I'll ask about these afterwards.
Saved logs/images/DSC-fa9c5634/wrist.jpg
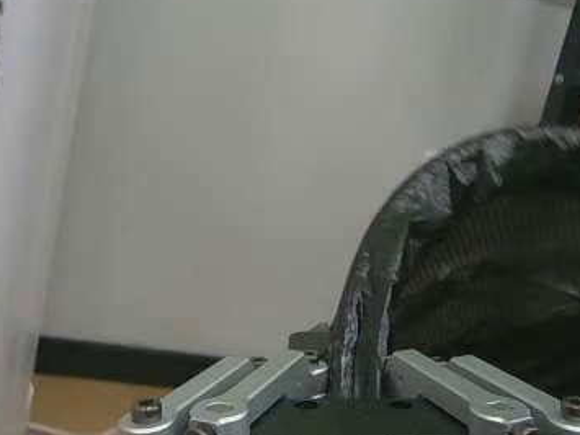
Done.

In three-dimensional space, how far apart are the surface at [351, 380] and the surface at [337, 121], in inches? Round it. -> Around 30in, point to point.
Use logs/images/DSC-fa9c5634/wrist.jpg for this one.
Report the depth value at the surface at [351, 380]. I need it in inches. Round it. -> 7in, roughly.
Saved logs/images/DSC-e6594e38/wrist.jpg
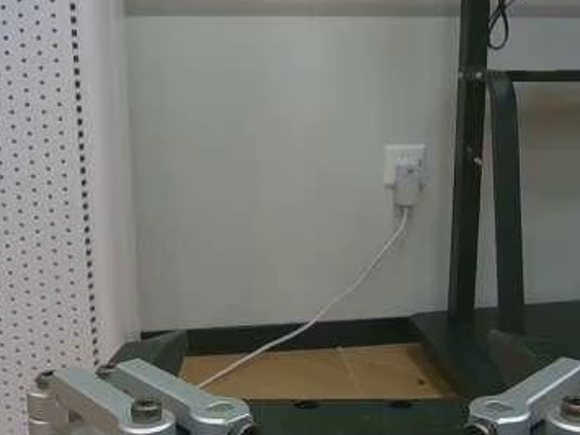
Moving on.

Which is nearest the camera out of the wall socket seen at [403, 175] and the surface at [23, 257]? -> Looks like the surface at [23, 257].
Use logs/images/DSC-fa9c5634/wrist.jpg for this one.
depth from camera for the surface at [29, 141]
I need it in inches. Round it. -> The camera is 15in from the surface at [29, 141].
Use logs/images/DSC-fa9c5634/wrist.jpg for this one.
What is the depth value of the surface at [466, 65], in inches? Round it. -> Looks like 37in.
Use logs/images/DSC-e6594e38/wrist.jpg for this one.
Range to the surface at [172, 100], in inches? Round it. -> Maybe 49in.
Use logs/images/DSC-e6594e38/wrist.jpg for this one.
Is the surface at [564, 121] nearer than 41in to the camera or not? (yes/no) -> no
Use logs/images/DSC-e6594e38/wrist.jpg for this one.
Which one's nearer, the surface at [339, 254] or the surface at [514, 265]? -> I'd say the surface at [514, 265].
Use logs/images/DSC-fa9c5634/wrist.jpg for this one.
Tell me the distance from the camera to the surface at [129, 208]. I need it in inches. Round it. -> The depth is 36in.
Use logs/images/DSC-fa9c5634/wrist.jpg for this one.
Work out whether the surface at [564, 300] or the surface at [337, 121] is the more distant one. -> The surface at [337, 121], I'd say.
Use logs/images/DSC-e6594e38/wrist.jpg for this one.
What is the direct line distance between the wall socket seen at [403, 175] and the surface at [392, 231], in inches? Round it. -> Close to 5in.
